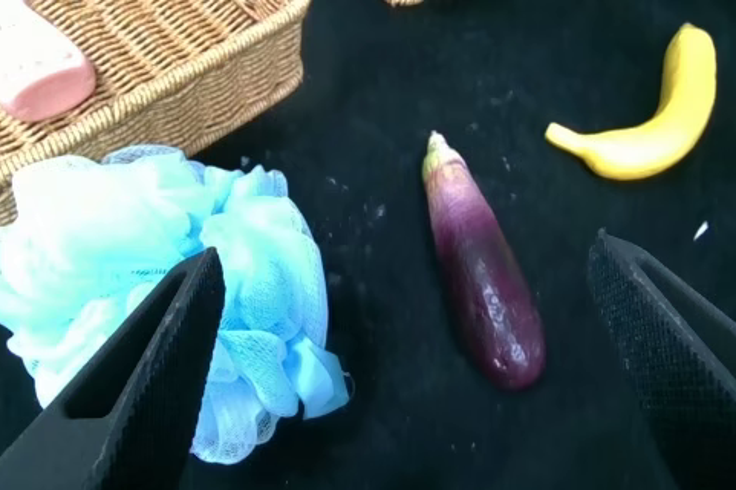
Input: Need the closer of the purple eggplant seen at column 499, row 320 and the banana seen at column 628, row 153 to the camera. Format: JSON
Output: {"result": "purple eggplant"}
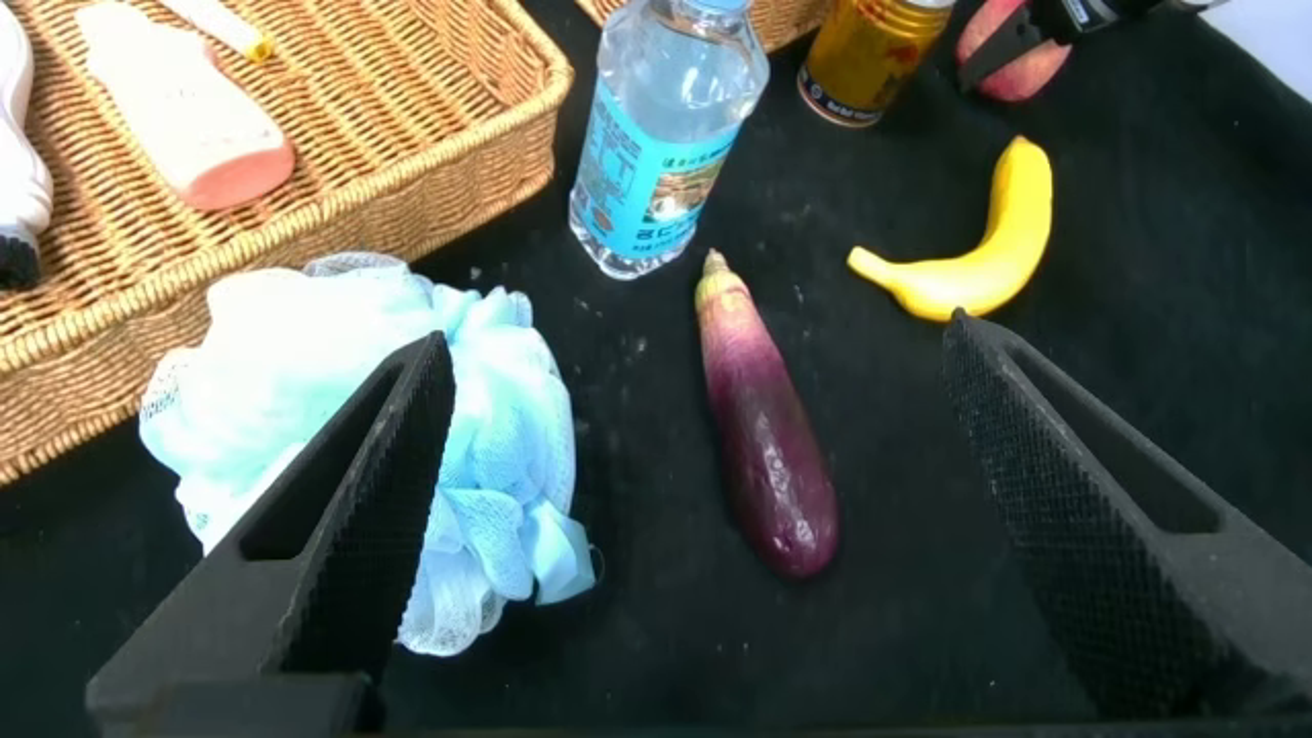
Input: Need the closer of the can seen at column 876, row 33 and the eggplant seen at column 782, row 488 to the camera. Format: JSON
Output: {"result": "eggplant"}
